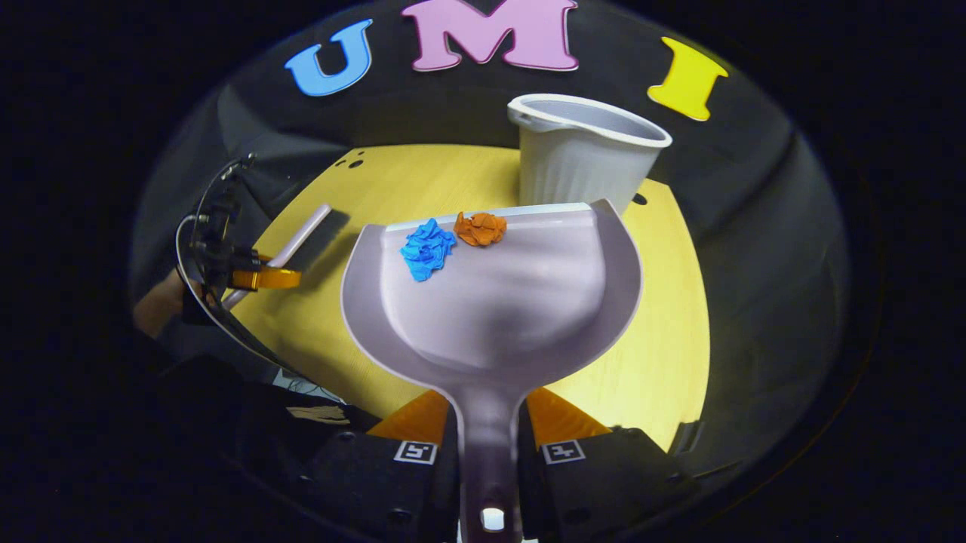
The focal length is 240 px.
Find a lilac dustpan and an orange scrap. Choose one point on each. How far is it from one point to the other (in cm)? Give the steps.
Lilac dustpan: at (498, 301), depth ≈ 15.5 cm
Orange scrap: at (480, 228), depth ≈ 17.2 cm
Gap in the image plane ≈ 6.0 cm
Depth gap = 17.2 − 15.5 = 1.7 cm
Straight-line distance = √(gap in the image plane² + depth gap²) = √(6.0² + 1.7²) = 6.2 cm
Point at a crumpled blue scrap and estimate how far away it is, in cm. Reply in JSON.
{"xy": [426, 247], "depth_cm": 17.5}
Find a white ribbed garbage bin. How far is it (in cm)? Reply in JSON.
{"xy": [577, 154], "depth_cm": 20.1}
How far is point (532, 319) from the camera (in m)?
0.15
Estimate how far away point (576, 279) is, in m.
0.15
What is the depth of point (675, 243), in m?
0.32
